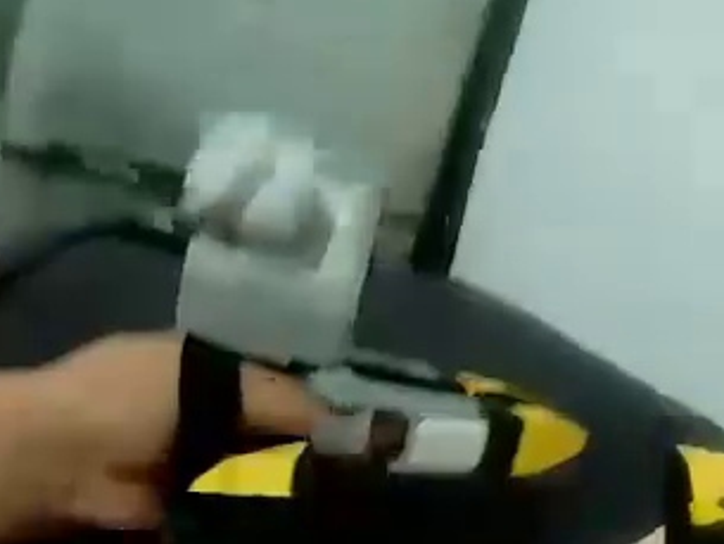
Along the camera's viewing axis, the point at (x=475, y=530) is 25.3 cm out.
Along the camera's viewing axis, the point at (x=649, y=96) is 53.8 cm out.
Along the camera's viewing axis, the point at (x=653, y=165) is 53.2 cm out.
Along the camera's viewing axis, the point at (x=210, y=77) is 63.9 cm out.
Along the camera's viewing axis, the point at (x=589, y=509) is 28.1 cm out.
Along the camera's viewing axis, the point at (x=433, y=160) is 81.1 cm out.
